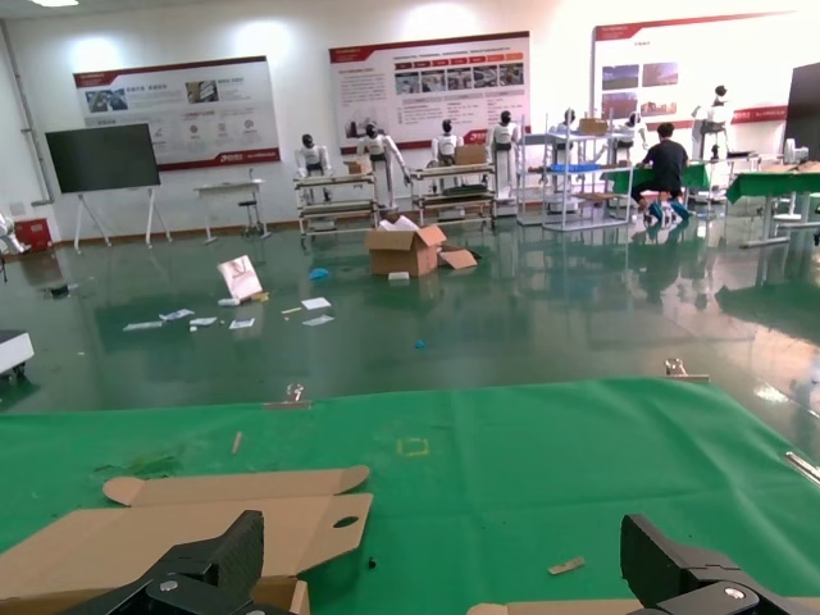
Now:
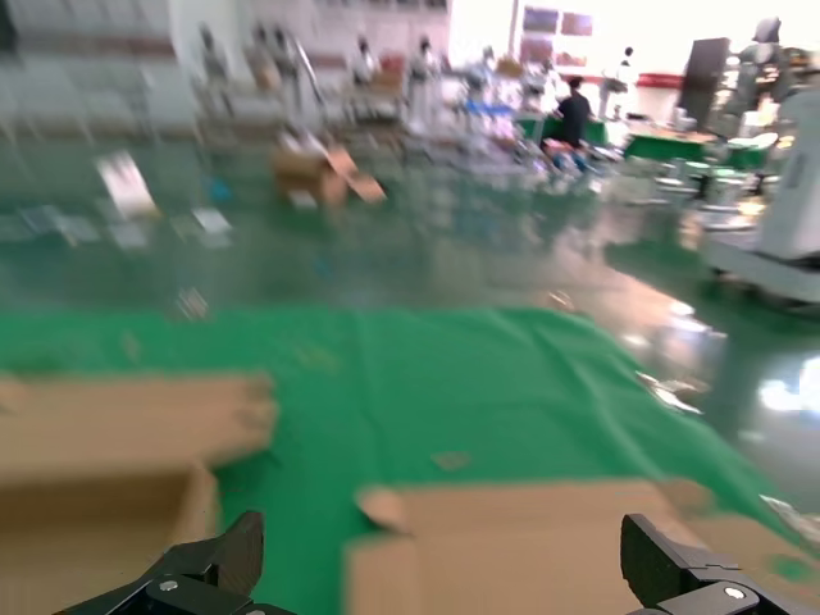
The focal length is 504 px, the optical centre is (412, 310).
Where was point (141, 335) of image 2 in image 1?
[244, 426]
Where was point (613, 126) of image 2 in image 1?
[713, 167]
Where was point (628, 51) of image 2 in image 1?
[720, 91]
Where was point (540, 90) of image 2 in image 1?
[627, 142]
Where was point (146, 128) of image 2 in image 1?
[258, 225]
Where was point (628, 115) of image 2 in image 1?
[728, 155]
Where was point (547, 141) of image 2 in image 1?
[641, 192]
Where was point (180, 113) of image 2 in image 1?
[286, 209]
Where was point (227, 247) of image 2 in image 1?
[329, 326]
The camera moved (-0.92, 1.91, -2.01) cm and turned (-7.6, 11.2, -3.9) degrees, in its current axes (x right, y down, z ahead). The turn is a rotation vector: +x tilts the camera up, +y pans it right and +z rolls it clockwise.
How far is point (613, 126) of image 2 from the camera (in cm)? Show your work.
In image 1: (713, 167)
Lens distortion: small
With the camera's turn undone = (713, 167) rotated by (7.6, -11.2, 3.9) degrees = (612, 126)
Parallax in x = 612 - 613 = -1 px, too small to triangulate
Depth by eye: about 613.9 cm
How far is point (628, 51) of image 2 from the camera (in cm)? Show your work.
In image 1: (720, 91)
Lens distortion: small
With the camera's turn undone = (720, 91) rotated by (7.6, -11.2, 3.9) degrees = (627, 51)
Parallax in x = 627 - 628 = -1 px, too small to triangulate
Depth by eye: about 613.4 cm
